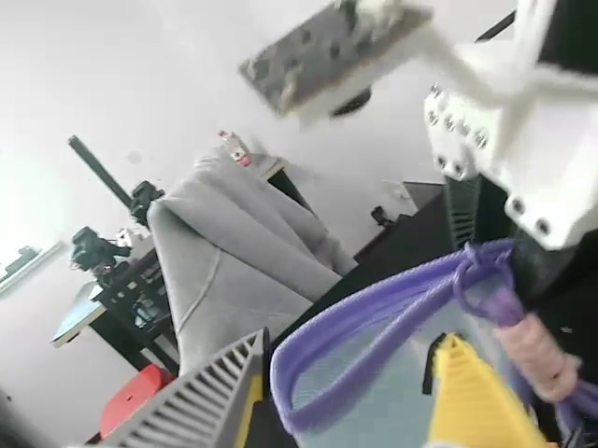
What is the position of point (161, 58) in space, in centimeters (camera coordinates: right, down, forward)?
(-57.6, -72.7, 191.7)

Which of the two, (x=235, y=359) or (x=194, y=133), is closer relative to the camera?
(x=235, y=359)

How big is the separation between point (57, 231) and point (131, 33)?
3.341ft

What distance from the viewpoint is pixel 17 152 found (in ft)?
6.409

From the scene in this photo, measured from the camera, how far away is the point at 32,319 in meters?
2.153

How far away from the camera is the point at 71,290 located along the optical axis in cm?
217.6

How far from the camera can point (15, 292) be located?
83.31 inches

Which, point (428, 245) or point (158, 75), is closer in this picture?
point (428, 245)

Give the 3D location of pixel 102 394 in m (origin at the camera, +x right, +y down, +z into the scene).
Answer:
(-1.007, 0.941, 2.296)

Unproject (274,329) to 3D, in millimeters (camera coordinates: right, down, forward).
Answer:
(-22, 159, 611)

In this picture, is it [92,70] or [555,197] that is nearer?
[555,197]

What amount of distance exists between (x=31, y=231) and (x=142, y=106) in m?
0.821

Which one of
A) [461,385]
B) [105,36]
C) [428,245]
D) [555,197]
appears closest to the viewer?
[461,385]

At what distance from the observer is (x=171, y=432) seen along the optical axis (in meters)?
0.077

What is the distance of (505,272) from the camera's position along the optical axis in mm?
173

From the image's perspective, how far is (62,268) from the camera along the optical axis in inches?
84.63

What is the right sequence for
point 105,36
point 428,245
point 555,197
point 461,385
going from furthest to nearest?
point 105,36 → point 428,245 → point 555,197 → point 461,385

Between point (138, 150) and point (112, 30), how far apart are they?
532 mm

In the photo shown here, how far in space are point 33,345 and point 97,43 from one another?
152.3cm

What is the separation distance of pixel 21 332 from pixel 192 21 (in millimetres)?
1734

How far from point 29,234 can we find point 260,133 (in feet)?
4.027

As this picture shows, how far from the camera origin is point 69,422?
227.6 centimetres

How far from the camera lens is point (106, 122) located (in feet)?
6.515
